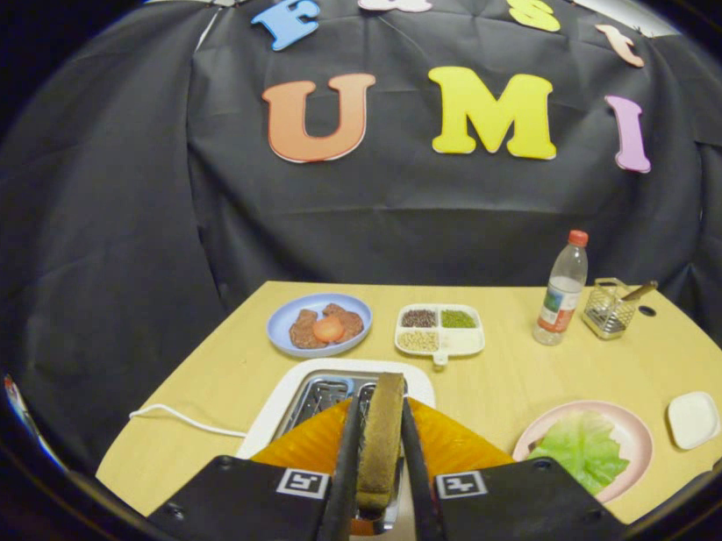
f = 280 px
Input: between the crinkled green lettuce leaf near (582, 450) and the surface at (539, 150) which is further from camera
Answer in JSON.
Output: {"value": "surface at (539, 150)"}
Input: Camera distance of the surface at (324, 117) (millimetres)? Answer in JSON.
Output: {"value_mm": 662}
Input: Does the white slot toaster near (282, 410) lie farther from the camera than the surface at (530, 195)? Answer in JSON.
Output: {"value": false}
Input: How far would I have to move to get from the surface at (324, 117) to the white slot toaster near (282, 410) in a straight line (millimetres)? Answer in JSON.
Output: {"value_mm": 772}
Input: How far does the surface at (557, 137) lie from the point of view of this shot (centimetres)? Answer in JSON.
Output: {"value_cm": 57.4}
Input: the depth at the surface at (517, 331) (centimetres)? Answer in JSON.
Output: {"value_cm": 48.5}
